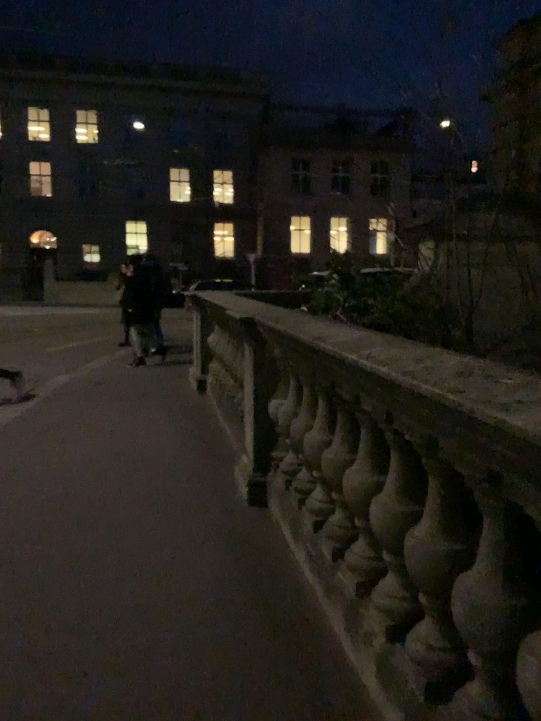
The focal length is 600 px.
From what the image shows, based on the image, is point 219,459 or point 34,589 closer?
point 34,589

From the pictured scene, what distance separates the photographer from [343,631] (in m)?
2.01

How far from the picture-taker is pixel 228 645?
81.5 inches

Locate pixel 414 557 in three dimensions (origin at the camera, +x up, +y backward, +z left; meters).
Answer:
(-0.53, -1.57, -0.37)

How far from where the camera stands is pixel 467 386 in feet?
3.89

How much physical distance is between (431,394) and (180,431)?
3.69 meters

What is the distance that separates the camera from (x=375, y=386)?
69.7 inches

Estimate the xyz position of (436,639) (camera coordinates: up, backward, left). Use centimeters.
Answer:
(-73, -154, -43)

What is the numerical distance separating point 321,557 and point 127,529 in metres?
1.10

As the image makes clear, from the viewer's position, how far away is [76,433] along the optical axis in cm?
471

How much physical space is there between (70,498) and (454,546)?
8.18ft

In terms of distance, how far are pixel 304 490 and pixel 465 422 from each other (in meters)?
1.67

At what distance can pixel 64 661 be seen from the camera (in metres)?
2.00

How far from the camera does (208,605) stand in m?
2.31

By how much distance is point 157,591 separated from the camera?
7.92 ft

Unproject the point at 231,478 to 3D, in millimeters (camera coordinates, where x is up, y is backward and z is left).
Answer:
(-769, -3684, 233)

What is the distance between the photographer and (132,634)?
2.14 meters

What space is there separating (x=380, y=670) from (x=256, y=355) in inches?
78.7

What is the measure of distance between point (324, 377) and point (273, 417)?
1006 millimetres
